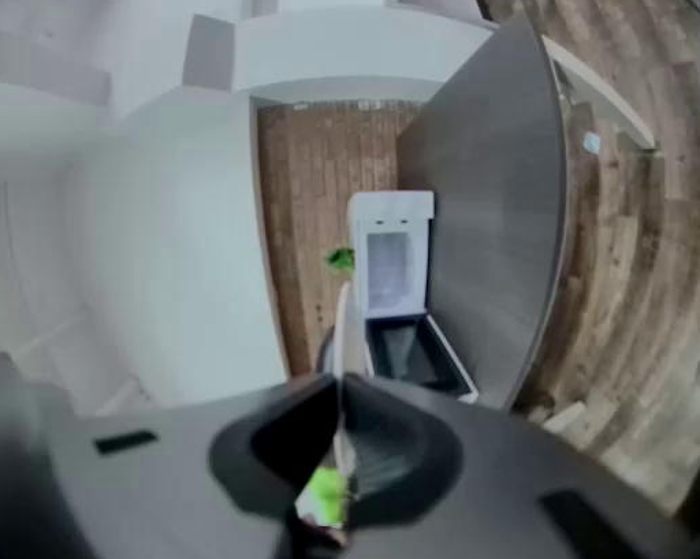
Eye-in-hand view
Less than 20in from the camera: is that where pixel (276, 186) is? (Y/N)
N.
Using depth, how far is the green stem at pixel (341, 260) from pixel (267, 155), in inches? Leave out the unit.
26.3
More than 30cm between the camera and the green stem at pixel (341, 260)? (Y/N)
Y.
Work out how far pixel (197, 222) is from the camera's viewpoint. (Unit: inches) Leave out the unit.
32.3
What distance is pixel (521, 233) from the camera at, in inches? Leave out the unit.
11.6
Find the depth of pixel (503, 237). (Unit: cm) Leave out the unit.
34.2
